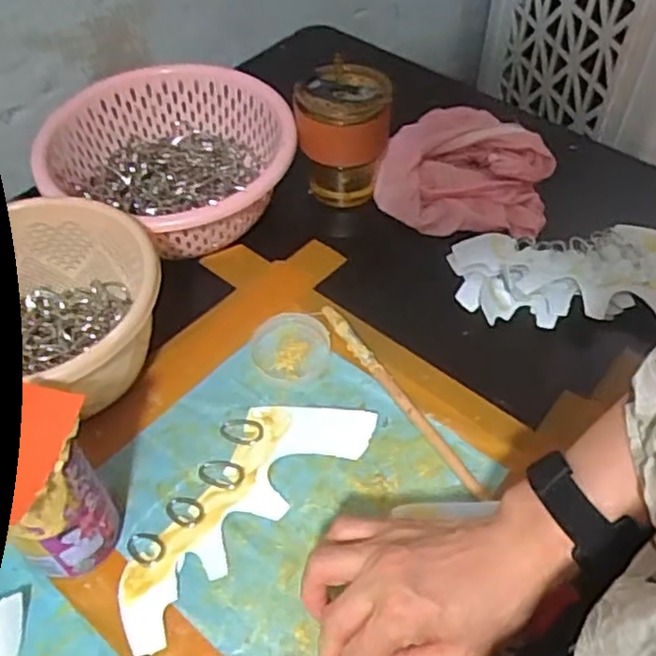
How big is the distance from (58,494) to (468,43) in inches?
38.07

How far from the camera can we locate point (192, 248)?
0.59 m

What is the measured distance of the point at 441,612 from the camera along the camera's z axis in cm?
35.2

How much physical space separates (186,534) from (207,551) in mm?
19

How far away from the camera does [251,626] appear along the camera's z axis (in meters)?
0.43

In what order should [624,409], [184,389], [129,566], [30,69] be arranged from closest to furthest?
[624,409]
[129,566]
[184,389]
[30,69]

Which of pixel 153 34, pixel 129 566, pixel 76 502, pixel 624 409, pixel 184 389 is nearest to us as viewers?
pixel 624 409

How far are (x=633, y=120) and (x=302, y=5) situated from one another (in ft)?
1.36

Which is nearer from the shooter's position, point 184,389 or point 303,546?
point 303,546

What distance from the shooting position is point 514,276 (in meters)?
0.58

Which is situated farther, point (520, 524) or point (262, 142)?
point (262, 142)

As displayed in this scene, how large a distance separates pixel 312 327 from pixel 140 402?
147mm

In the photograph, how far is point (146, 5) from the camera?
67.4cm

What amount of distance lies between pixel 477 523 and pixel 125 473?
25.7 centimetres

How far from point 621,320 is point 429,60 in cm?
65.3

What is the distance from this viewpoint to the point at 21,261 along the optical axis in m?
0.55

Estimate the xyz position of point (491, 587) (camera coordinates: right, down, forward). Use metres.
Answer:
(0.086, 0.136, 0.358)

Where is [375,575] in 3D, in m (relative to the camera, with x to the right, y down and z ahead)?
(0.026, 0.134, 0.370)

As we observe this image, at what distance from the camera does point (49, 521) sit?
0.38 metres

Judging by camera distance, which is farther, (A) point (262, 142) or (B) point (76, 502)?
(A) point (262, 142)

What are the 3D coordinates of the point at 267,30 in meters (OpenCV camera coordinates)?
(-0.072, -0.355, 0.812)

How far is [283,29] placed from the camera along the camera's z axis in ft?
2.70

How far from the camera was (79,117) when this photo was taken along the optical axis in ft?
2.07
